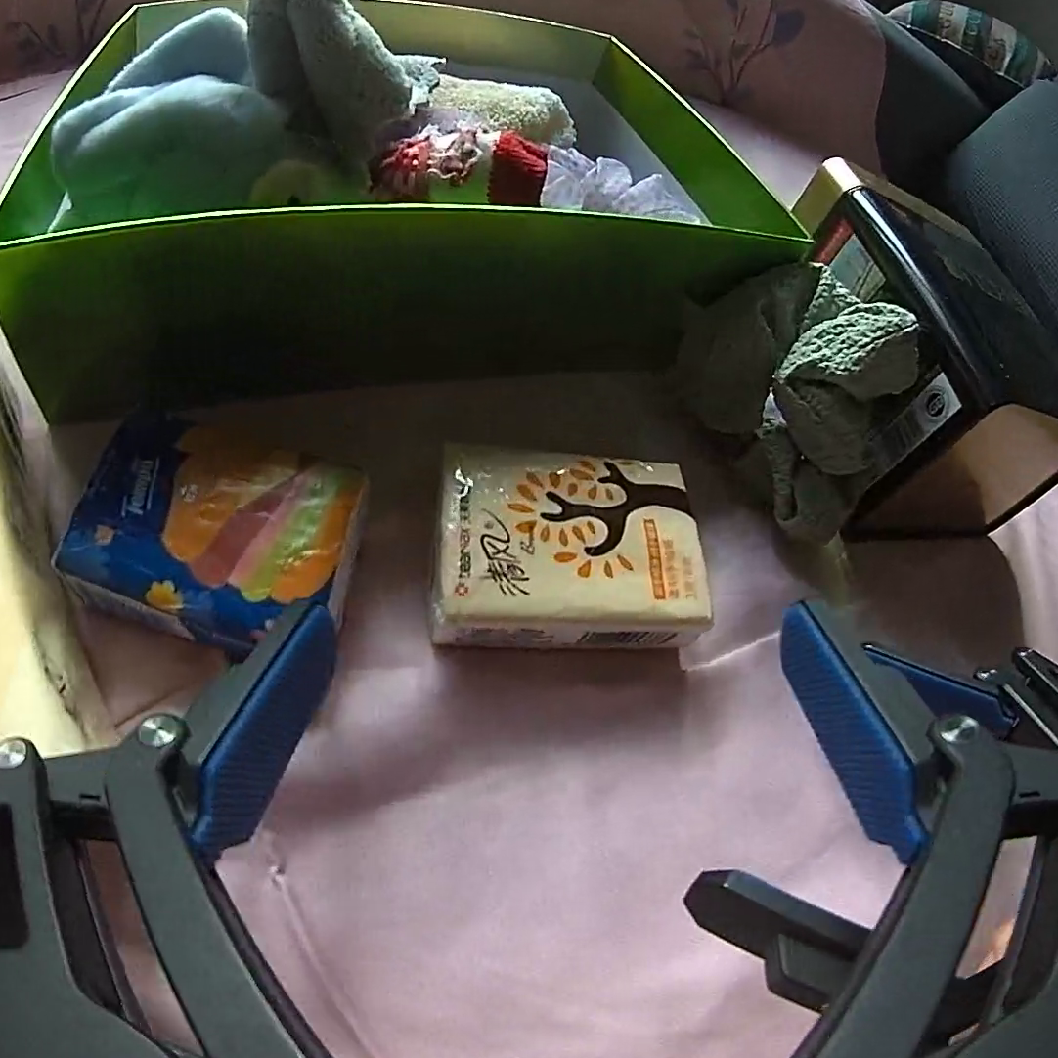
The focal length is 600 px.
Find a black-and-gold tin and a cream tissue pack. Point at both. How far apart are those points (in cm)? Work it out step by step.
Black-and-gold tin: pixel (944, 349), depth ≈ 17.5 cm
Cream tissue pack: pixel (563, 555), depth ≈ 14.8 cm
Difference in the image plane ≈ 14.3 cm
Depth difference = 17.5 - 14.8 = 2.7 cm
Distance = √(difference in the image plane² + depth difference²) = √(14.3² + 2.7²) = 14.6 cm
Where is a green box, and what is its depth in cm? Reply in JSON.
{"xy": [367, 290], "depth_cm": 15.3}
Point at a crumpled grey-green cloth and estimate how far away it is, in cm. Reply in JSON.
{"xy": [816, 399], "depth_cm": 18.1}
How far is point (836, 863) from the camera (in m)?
0.14
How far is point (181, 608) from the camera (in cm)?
10.8
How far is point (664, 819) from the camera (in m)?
0.14
